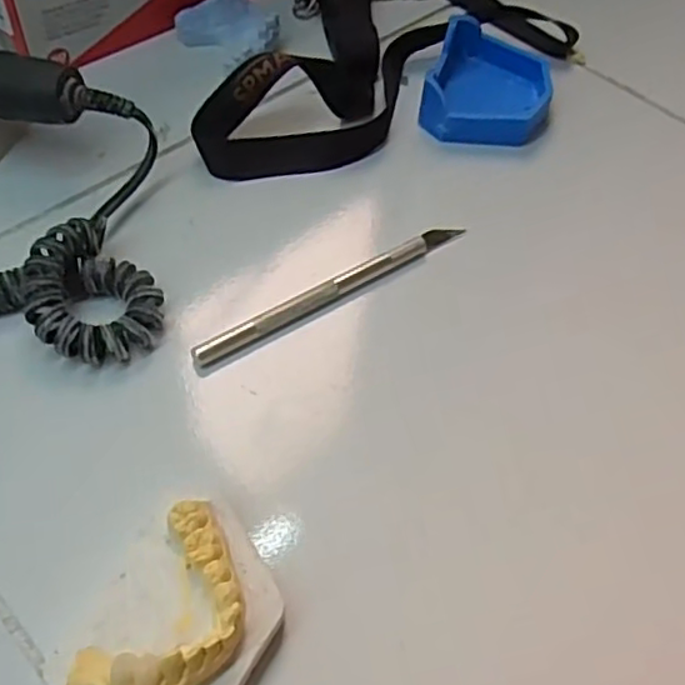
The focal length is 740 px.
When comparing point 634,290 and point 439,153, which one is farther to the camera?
point 634,290

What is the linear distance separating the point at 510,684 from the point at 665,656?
100 millimetres

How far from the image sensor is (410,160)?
0.390 metres

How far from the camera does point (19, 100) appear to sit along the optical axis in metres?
0.329

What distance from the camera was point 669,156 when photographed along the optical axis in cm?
42.6

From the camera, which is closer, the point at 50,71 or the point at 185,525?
the point at 185,525

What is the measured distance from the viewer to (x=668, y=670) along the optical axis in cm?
44.6

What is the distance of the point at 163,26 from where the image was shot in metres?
0.407

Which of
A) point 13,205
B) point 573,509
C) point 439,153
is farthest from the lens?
point 573,509

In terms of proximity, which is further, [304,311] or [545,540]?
[545,540]

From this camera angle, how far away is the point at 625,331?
1.543 feet

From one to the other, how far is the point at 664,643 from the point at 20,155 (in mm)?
453

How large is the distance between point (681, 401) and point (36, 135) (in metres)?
0.391

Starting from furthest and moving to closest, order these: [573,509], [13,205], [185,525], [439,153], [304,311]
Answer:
[573,509]
[439,153]
[13,205]
[304,311]
[185,525]

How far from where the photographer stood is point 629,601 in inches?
18.45

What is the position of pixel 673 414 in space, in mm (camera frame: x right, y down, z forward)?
(200, 44, 454)

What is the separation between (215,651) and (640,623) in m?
0.344

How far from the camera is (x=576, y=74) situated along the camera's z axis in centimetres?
43.4

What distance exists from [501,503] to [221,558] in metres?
0.325

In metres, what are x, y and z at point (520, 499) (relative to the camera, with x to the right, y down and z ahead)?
(0.122, 0.108, 0.512)

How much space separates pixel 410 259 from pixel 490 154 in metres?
0.098

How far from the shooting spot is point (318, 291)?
0.313 m

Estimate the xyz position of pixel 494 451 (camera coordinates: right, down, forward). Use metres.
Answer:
(0.106, 0.077, 0.522)
